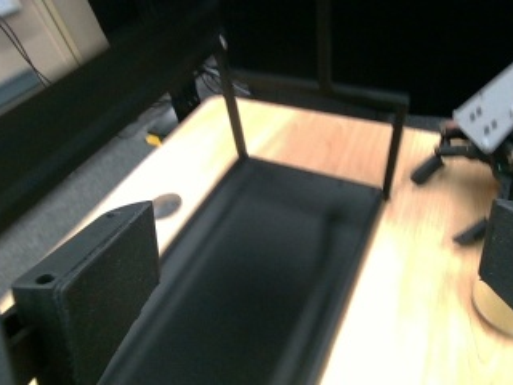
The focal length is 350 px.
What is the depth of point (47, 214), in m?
1.272
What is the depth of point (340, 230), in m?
0.373
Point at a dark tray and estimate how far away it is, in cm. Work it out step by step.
Location: (262, 265)
Opposite edges: (174, 261), (336, 323)
Apparent span = √((336 − 174)² + (323 − 261)²) = 173 px
True span ≈ 17.5 cm
Distance from the camera = focal length × true span / apparent span = 350 × 17.5 / 173 = 35.4 cm
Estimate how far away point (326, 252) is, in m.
0.355
